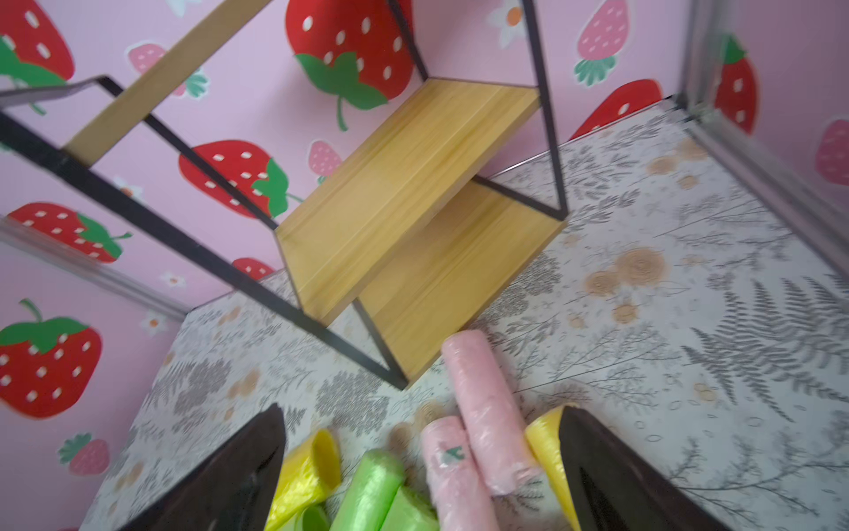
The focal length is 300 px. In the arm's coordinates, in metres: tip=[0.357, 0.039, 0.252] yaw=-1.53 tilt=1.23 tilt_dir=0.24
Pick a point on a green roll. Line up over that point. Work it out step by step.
Green roll: pixel (378, 476)
Going straight down, the gripper lands at: (558, 500)
Error right in the image: about -0.162 m
Error up in the image: about 0.020 m
Image right, in the arm's axes = (cos(yaw), sin(yaw)) = (cos(-1.53), sin(-1.53)) = (0.041, -0.999)
Image up, in the arm's axes = (-sin(yaw), cos(yaw)) = (0.999, 0.041)
Move = error right * image right + error up * image up = -0.162 * (0.041, -0.999) + 0.020 * (0.999, 0.041) = (0.013, 0.163) m
Target = tip + move = (0.357, 0.039) + (0.013, 0.163) = (0.370, 0.202) m
Length of the move = sqrt(0.013^2 + 0.163^2) = 0.164 m
Lined up already (within 0.02 m)? 0.164 >= 0.02, so no
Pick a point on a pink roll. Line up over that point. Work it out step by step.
Pink roll: pixel (491, 413)
Going straight down, the gripper lands at: (558, 500)
Error right in the image: about -0.035 m
Error up in the image: about 0.057 m
Image right, in the arm's axes = (cos(yaw), sin(yaw)) = (cos(-1.53), sin(-1.53)) = (0.041, -0.999)
Image up, in the arm's axes = (-sin(yaw), cos(yaw)) = (0.999, 0.041)
Move = error right * image right + error up * image up = -0.035 * (0.041, -0.999) + 0.057 * (0.999, 0.041) = (0.056, 0.037) m
Target = tip + move = (0.357, 0.039) + (0.056, 0.037) = (0.413, 0.076) m
Length of the move = sqrt(0.056^2 + 0.037^2) = 0.067 m
Lined up already (within 0.02 m)? 0.067 >= 0.02, so no
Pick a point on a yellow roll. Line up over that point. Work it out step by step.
Yellow roll: pixel (311, 471)
Going straight down, the gripper lands at: (558, 500)
Error right in the image: about -0.252 m
Error up in the image: about 0.028 m
Image right, in the arm's axes = (cos(yaw), sin(yaw)) = (cos(-1.53), sin(-1.53)) = (0.041, -0.999)
Image up, in the arm's axes = (-sin(yaw), cos(yaw)) = (0.999, 0.041)
Move = error right * image right + error up * image up = -0.252 * (0.041, -0.999) + 0.028 * (0.999, 0.041) = (0.018, 0.253) m
Target = tip + move = (0.357, 0.039) + (0.018, 0.253) = (0.375, 0.292) m
Length of the move = sqrt(0.018^2 + 0.253^2) = 0.254 m
Lined up already (within 0.02 m)? 0.254 >= 0.02, so no
